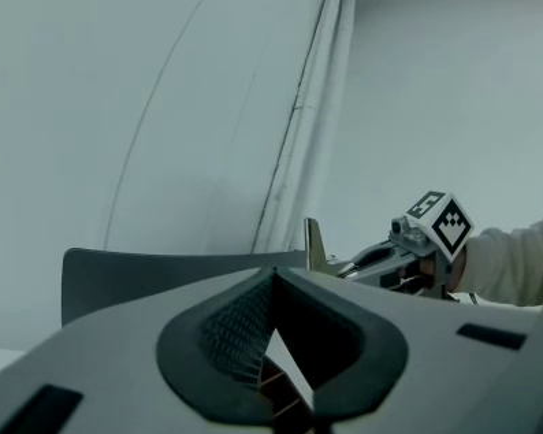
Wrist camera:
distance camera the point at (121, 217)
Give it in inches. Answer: 16.3 inches.
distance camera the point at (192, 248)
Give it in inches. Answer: 23.3 inches.
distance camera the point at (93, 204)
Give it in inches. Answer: 14.1 inches.
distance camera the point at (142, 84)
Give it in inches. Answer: 13.7 inches.
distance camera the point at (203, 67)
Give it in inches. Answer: 17.3 inches.
